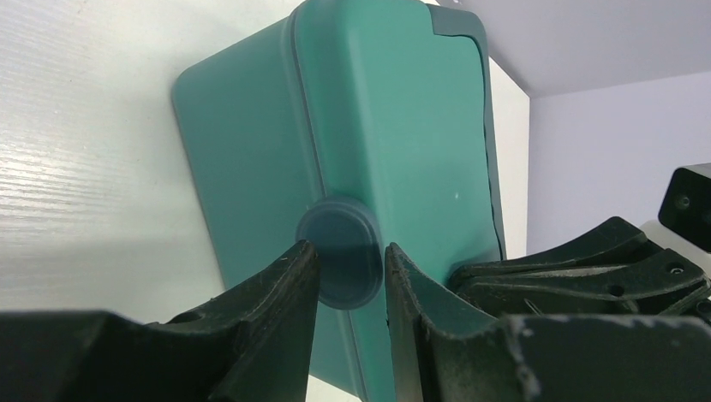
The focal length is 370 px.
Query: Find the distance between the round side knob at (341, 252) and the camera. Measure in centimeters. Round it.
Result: about 15 centimeters
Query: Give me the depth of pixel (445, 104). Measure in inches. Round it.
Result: about 8 inches
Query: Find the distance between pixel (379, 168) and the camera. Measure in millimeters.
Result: about 157 millimeters
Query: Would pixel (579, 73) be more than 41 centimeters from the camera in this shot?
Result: yes
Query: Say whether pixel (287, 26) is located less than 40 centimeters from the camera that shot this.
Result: yes
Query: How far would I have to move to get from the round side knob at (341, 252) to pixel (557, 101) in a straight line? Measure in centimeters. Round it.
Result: about 93 centimeters
